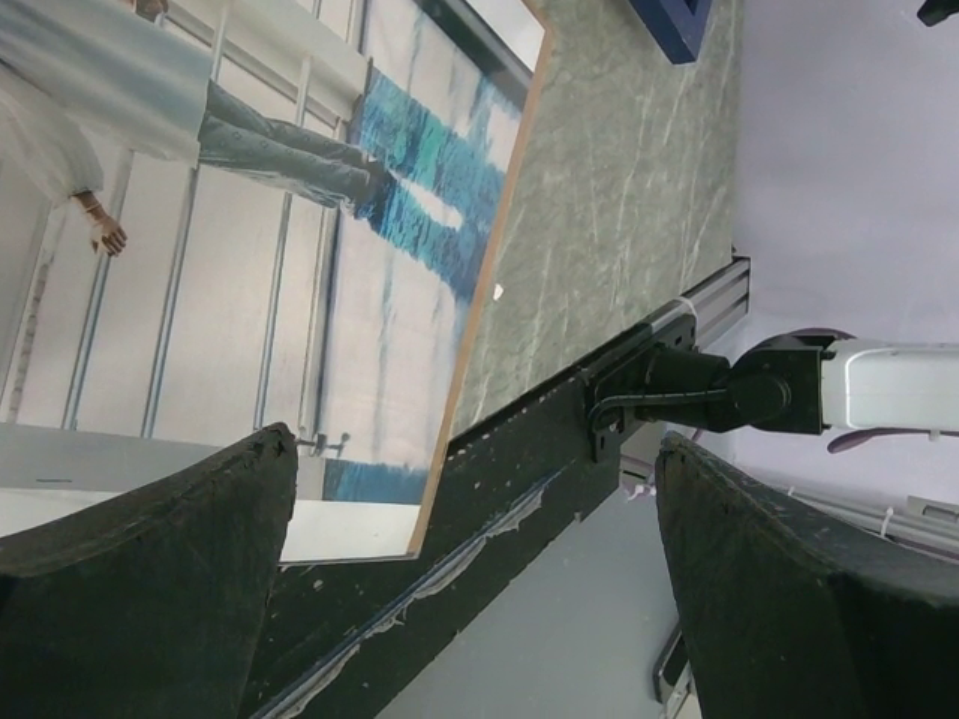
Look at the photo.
the blue moulding at [682, 30] lateral offset from the jaws: right 13.0 centimetres
the blue moulding at [682, 30] forward distance from tips along the approach axis: 38.9 centimetres
